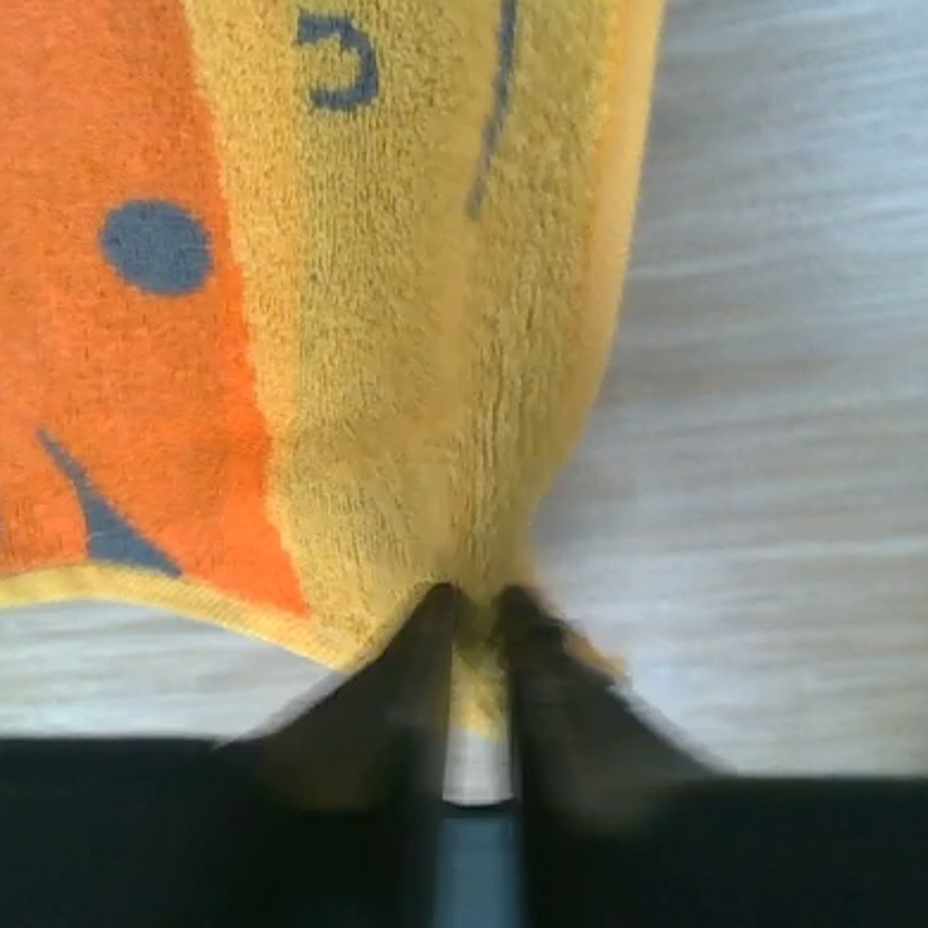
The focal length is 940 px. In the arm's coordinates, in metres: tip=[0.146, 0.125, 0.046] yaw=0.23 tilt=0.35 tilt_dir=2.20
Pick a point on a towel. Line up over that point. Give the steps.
Towel: pixel (174, 258)
Going straight down, the gripper lands at: (501, 509)
Offset right in the image ≈ -0.059 m
Offset up in the image ≈ 0.044 m
Image right, in the arm's axes = (cos(yaw), sin(yaw)) = (cos(0.23), sin(0.23)) = (0.974, 0.228)
Image up, in the arm's axes = (-sin(yaw), cos(yaw)) = (-0.228, 0.974)
Move = offset right × image right + offset up × image up = -0.059 × (0.974, 0.228) + 0.044 × (-0.228, 0.974) = (-0.067, 0.029) m
Goal = tip + move = (0.146, 0.125) + (-0.067, 0.029) = (0.079, 0.154) m
Length of the move = √((-0.067)² + 0.029²) = 0.073 m
Lined up before the move (within 0.02 m)? 0.073 ≥ 0.02, so no
